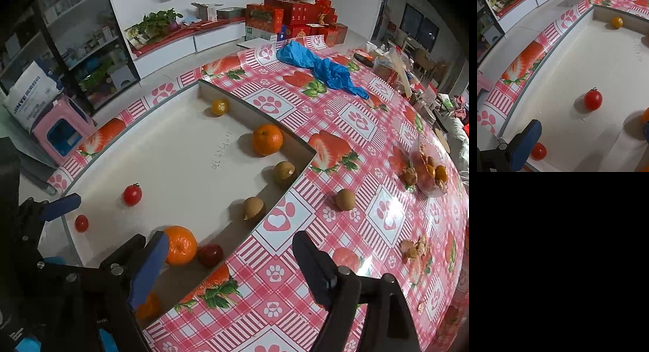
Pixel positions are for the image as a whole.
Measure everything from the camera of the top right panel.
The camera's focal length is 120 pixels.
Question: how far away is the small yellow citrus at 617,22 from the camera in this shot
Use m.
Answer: 0.198 m

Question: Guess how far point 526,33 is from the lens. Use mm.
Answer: 1181 mm

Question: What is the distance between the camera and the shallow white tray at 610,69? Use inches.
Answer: 6.8 in

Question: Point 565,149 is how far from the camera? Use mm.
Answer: 141 mm

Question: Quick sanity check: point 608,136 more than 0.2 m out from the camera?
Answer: no

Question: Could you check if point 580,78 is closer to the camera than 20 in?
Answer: yes

